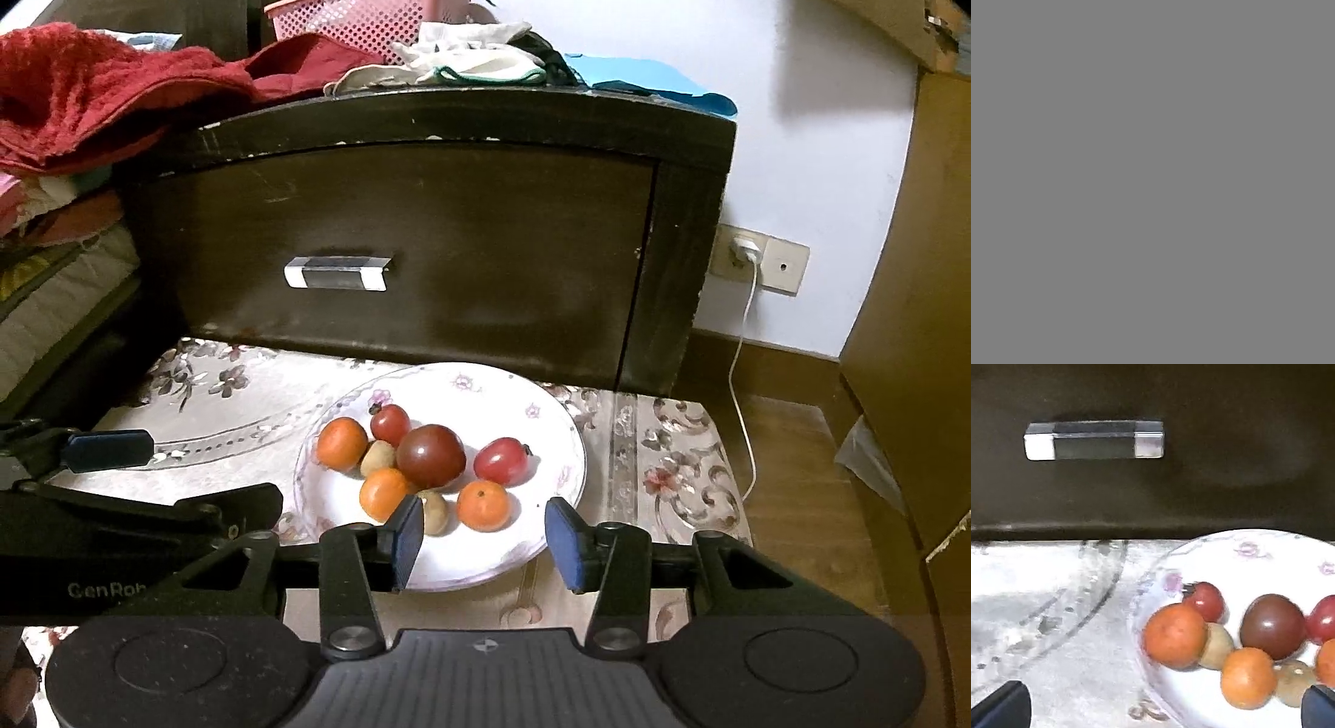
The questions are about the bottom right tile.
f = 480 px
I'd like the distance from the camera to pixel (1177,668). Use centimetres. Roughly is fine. 28 centimetres.
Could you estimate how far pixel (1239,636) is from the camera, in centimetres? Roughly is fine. 27 centimetres.
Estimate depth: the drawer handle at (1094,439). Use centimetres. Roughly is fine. 31 centimetres.
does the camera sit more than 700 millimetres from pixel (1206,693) No.
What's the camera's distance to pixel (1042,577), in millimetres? 345 millimetres.
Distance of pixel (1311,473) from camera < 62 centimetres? Yes.
